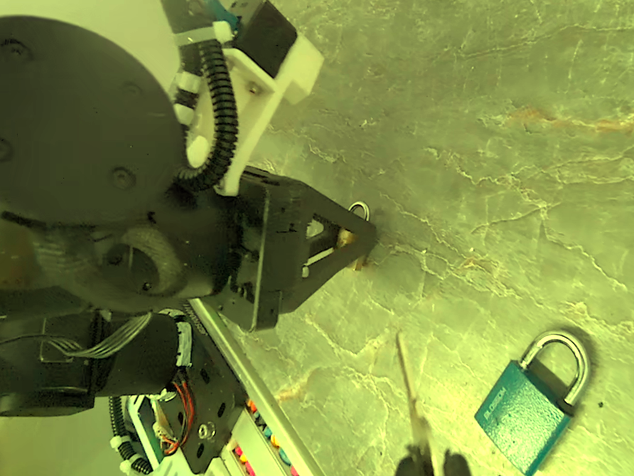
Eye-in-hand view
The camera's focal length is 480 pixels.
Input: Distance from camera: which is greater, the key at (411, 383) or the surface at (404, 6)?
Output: the surface at (404, 6)
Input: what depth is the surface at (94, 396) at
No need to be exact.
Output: 391 millimetres
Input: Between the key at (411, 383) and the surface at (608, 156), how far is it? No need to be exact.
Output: 164 millimetres
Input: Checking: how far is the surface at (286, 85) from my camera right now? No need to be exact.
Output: 255 millimetres
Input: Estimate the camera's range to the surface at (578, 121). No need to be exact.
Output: 233 millimetres
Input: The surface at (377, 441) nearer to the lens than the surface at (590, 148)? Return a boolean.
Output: false
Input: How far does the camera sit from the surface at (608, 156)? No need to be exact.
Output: 218 millimetres
